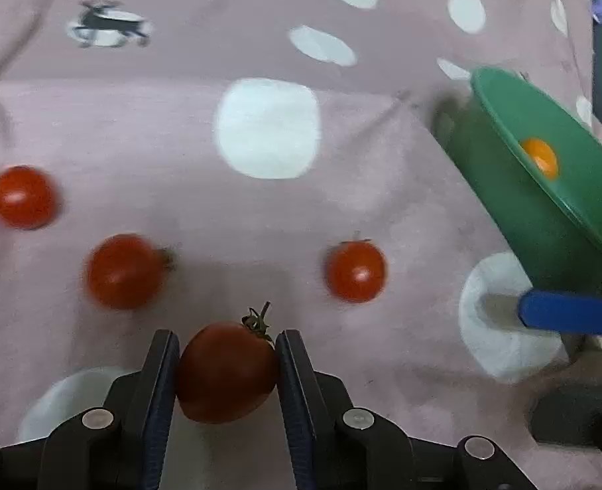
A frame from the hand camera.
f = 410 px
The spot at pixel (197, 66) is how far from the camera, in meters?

about 0.265 m

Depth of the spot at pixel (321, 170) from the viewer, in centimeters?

about 24.4 cm

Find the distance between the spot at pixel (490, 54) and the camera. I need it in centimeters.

about 54.4 cm

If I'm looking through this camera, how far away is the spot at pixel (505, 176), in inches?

about 8.4 in

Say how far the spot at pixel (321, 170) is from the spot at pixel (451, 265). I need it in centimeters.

about 9.5 cm

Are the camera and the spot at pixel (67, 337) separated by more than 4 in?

yes

